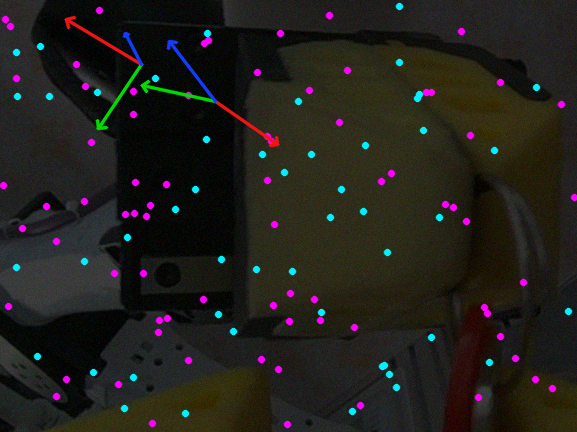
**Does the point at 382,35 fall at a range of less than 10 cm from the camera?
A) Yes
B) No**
B

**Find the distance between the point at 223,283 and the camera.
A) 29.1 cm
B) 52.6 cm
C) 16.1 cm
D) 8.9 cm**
C

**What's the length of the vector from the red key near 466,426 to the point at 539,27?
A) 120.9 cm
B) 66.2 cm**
B

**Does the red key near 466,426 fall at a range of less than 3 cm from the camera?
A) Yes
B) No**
B

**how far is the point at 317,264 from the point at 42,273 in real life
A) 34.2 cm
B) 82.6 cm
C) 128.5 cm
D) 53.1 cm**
A

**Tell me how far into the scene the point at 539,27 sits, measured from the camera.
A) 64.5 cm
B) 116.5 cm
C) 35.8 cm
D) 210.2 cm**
A

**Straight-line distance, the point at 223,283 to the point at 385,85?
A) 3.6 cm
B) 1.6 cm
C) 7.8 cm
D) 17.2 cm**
C

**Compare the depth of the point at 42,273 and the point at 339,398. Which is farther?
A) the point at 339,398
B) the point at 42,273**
A

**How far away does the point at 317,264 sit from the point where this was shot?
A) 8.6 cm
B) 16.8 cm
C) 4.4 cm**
A

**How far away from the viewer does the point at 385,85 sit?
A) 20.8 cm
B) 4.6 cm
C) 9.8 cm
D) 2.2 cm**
C

